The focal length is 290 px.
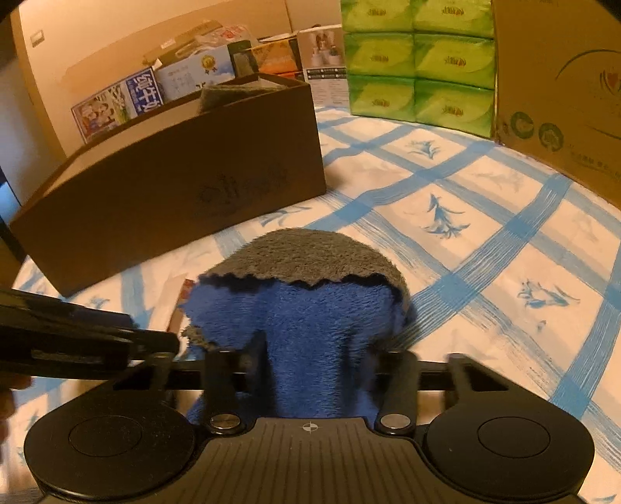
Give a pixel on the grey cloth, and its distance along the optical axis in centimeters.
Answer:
[232,97], 21.2 centimeters

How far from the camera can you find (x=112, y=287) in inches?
9.97

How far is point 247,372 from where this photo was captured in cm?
8.9

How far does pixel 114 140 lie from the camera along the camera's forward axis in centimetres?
36.4

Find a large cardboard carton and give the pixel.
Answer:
(562, 97)

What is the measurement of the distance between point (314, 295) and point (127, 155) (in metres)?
0.21

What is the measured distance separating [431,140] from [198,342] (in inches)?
14.98

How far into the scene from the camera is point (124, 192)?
0.716ft

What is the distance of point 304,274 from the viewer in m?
0.13

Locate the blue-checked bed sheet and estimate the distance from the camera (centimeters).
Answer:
[484, 240], 21.1 centimeters

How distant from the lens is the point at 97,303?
0.24 meters

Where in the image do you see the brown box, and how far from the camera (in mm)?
(174, 193), 239 mm

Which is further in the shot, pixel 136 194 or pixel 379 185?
pixel 379 185

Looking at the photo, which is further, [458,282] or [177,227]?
[177,227]

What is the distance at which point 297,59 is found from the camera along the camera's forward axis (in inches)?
21.89

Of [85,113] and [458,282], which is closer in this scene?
[458,282]

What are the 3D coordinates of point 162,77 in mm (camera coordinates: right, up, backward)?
(-458, 590, -665)

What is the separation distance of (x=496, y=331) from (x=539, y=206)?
0.17m

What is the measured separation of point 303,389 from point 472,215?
222 millimetres

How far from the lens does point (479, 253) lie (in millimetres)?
203

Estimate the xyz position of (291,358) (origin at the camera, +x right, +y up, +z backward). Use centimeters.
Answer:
(-0.7, -3.5, -10.7)
